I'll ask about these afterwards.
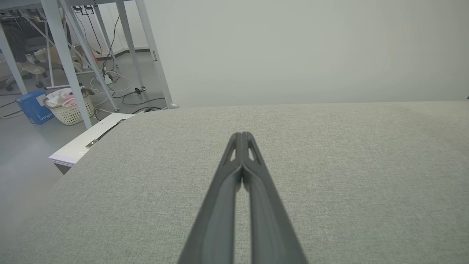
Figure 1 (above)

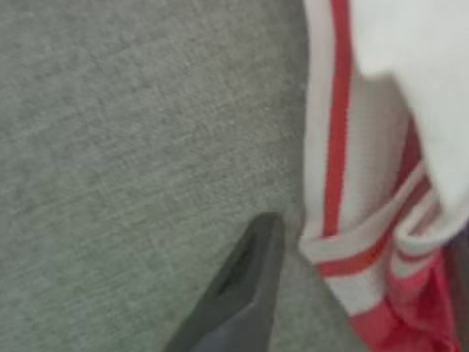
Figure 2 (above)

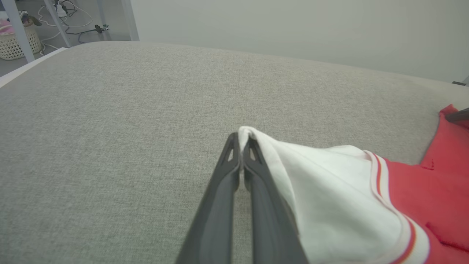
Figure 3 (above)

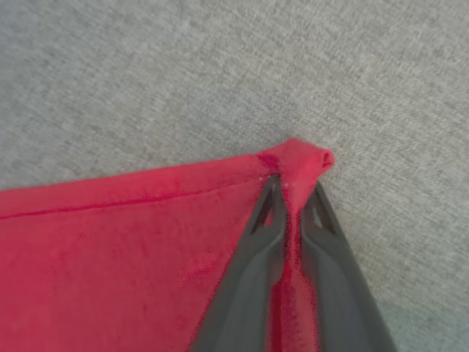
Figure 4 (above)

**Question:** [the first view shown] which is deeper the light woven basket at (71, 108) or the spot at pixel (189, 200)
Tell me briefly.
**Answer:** The light woven basket at (71, 108) is further away.

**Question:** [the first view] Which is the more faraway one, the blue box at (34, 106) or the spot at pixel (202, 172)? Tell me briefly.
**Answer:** Farther: the blue box at (34, 106)

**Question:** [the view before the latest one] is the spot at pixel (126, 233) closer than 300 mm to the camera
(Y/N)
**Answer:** Y

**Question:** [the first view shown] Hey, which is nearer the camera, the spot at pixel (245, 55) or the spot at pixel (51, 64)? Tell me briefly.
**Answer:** Pretty sure it's the spot at pixel (245, 55).

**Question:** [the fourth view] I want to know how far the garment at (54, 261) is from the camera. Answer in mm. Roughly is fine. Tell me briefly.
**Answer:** It's 105 mm away.

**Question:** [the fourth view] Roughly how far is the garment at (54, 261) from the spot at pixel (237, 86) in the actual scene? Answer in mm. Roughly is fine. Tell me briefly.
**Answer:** Roughly 75 mm in a straight line.

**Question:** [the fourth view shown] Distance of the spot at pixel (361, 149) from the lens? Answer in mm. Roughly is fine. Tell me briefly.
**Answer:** Estimated at 96 mm.

